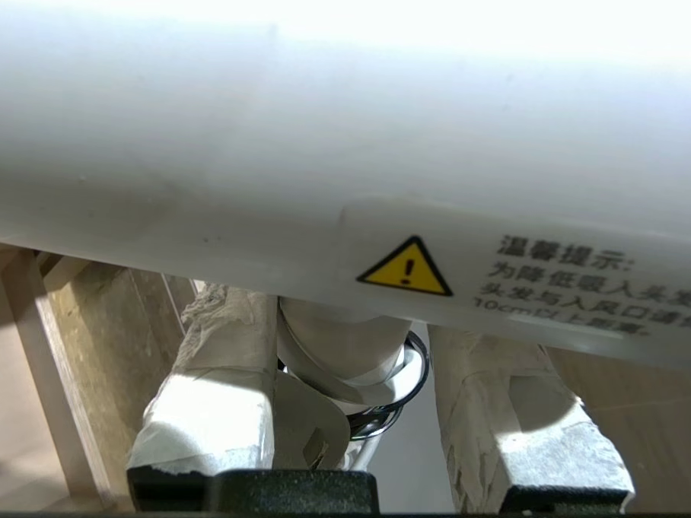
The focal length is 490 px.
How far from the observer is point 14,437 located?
2.207 feet

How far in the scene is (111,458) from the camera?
2.844ft

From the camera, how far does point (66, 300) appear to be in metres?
0.865

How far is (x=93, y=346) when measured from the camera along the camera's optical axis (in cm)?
83.6

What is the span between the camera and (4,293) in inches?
28.26

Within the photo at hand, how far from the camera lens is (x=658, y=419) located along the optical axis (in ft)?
3.771

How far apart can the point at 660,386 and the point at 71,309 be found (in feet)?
4.058

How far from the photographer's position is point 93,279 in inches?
30.95

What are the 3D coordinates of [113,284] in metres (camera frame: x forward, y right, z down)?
(0.749, -0.370, 0.040)

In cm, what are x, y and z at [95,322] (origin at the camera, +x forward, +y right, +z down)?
(81.2, -43.3, 10.8)

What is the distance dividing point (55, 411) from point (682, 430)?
124.7cm

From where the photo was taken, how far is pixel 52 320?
0.657m

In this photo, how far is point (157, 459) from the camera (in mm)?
76

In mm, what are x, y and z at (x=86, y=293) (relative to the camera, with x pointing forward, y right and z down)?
(812, -449, 58)
